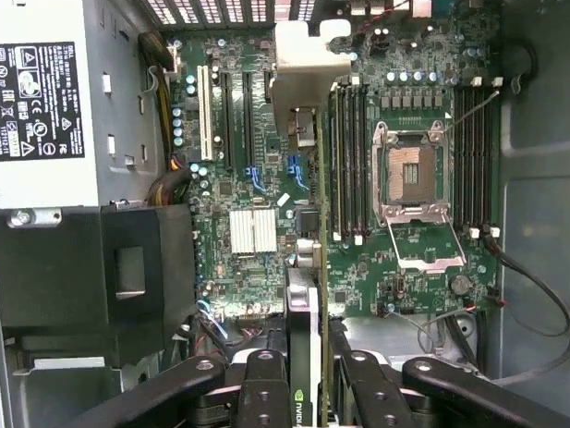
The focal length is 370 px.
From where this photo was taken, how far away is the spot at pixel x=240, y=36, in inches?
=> 13.6 inches
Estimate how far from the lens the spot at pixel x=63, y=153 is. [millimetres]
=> 207 millimetres
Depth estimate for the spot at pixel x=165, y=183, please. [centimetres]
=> 28.5 centimetres
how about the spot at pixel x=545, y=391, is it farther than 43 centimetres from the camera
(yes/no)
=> no
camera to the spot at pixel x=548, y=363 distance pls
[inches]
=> 11.4 inches
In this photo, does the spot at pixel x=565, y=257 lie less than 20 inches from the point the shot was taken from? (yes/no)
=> yes
